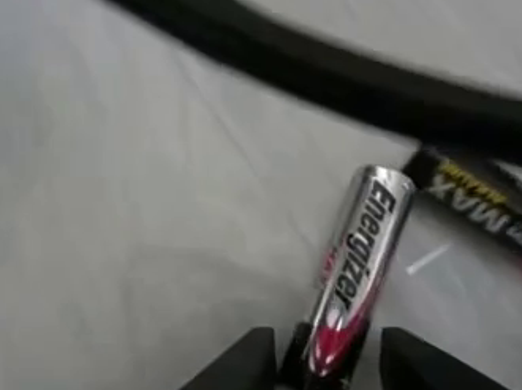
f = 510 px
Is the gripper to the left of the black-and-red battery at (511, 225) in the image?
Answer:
yes
